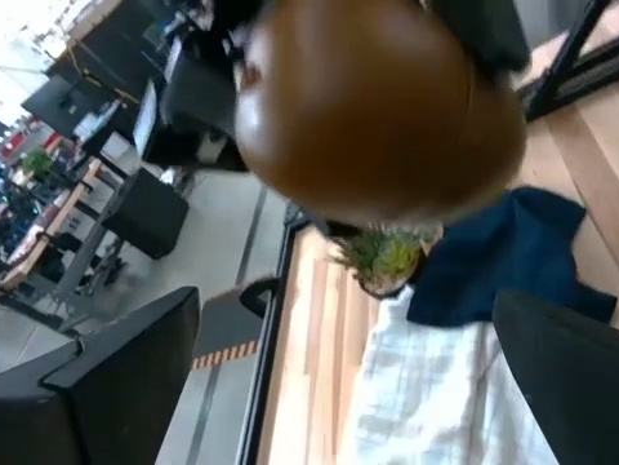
**Question:** Find the distance between the spot at (79,247) and the spot at (387,191). Give it in cm.
**Answer:** 375.3 cm

**Question:** Could you estimate how far the spot at (580,114) is from the camera? Give it in cm.
**Answer:** It's 59.2 cm away.

**Question:** Kindly provide the distance between the spot at (321,354) and the spot at (580,114). Give it in cm.
**Answer:** roughly 52.0 cm

**Question:** What's the depth to the spot at (387,191)? Give it in cm.
**Answer:** The spot at (387,191) sits about 8.0 cm away.

**Question:** How far is the spot at (204,208) from where the picture was taken? Give it in cm.
**Answer:** Roughly 394.6 cm.

**Question:** depth from camera for the spot at (490,229)
Give it in cm.
**Answer:** Close to 54.5 cm.

**Question:** does the spot at (79,247) exceed 200 cm in distance from the camera
**Answer:** Yes.

**Question:** Using depth, how far is the spot at (195,333) from the spot at (204,208)? Give it in cm.
**Answer:** Just about 396.8 cm.

